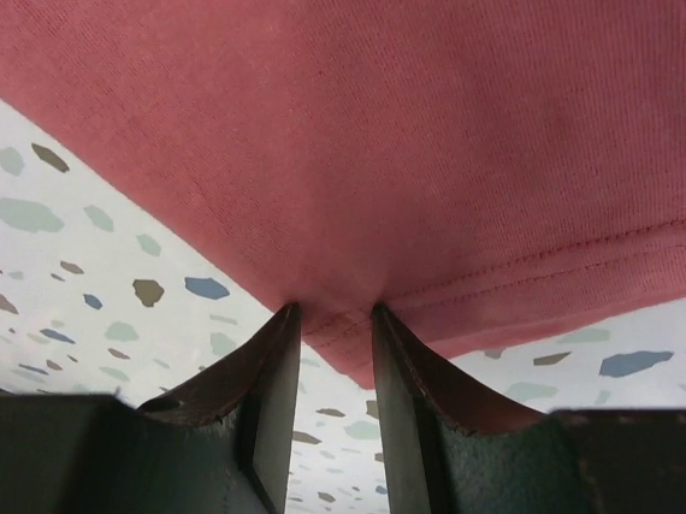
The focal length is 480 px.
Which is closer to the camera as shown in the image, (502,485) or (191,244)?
(502,485)

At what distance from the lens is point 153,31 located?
9.6 centimetres

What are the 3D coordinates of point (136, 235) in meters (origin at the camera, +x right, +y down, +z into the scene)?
(-0.064, -0.007, 0.147)

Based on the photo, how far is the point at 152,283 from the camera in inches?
6.53

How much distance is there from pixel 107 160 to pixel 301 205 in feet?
0.17

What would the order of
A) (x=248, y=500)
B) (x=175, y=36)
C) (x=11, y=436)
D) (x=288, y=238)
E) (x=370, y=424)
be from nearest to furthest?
1. (x=11, y=436)
2. (x=248, y=500)
3. (x=175, y=36)
4. (x=288, y=238)
5. (x=370, y=424)

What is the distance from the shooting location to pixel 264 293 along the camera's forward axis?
154 mm

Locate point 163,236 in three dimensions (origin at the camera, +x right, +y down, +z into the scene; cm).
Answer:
(-5.5, -0.6, 14.5)

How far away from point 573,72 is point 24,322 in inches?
9.19

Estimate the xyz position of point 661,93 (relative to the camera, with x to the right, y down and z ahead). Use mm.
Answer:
(59, -30, 87)

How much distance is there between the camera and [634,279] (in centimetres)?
11.6

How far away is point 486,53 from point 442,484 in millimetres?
73

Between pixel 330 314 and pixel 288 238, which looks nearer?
pixel 288 238

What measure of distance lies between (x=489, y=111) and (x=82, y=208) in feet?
0.39

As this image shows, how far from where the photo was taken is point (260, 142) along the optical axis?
112 mm

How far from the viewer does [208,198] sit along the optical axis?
0.13m

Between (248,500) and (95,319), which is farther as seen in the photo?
(95,319)

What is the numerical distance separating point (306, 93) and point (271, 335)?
55 millimetres

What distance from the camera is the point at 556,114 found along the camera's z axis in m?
0.09

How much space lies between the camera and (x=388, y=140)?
10.5 cm

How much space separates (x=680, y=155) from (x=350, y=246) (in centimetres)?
7.7

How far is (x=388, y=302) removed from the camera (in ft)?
0.47

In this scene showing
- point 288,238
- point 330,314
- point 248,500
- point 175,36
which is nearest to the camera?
point 248,500
